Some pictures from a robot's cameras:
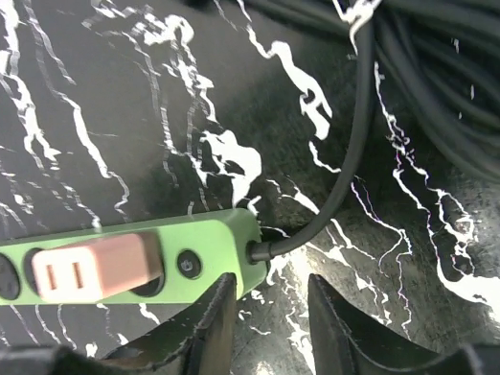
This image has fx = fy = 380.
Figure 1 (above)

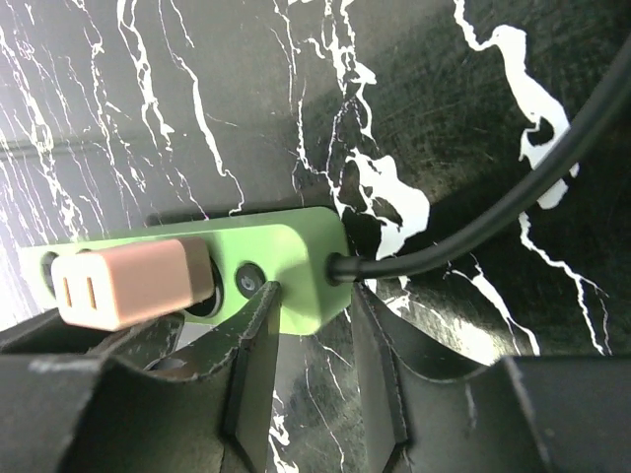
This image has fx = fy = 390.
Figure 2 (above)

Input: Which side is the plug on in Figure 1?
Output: left
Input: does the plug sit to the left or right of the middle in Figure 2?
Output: left
